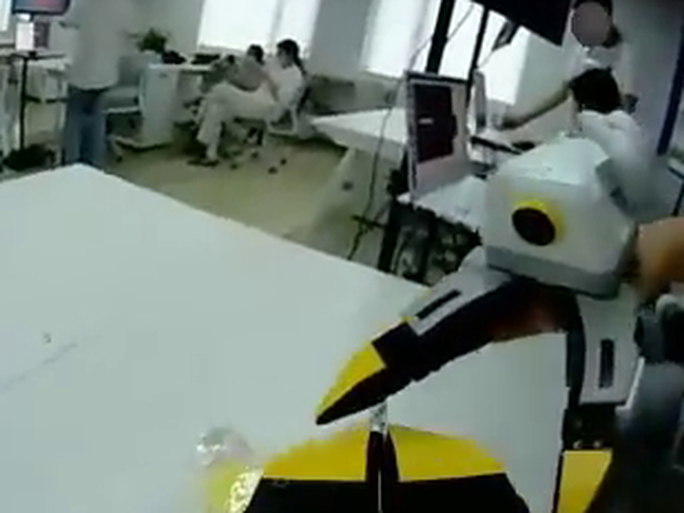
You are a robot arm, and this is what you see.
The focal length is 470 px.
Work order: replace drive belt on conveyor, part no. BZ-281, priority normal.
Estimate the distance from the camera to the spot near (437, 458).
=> 0.09 m
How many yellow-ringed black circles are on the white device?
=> One
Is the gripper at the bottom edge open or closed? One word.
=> Closed
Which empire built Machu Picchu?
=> The Inca Empire
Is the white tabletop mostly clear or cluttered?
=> Mostly clear
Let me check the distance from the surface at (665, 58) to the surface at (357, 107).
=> 3.19 m
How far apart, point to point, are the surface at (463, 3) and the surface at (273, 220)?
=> 3.06 m
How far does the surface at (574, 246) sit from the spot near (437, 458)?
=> 0.14 m
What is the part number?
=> BZ-281
